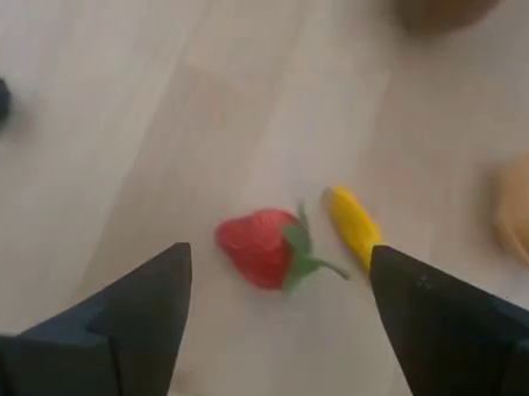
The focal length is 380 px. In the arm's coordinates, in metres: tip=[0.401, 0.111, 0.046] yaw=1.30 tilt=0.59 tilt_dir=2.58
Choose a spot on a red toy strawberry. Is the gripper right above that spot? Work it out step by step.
Red toy strawberry: pixel (263, 239)
Spot straight below the gripper: (249, 274)
Error right in the image: about 0.004 m
Error up in the image: about 0.013 m
Image right, in the arm's axes = (cos(yaw), sin(yaw)) = (cos(1.30), sin(1.30)) = (0.267, 0.964)
Image up, in the arm's axes = (-sin(yaw), cos(yaw)) = (-0.964, 0.267)
Move = error right * image right + error up * image up = 0.004 * (0.267, 0.964) + 0.013 * (-0.964, 0.267) = (-0.011, 0.007) m
Target = tip + move = (0.401, 0.111) + (-0.011, 0.007) = (0.390, 0.118) m
Length of the move = sqrt((-0.011)^2 + 0.007^2) = 0.013 m
Lined up (within 0.02 m)? 0.013 < 0.02, so yes
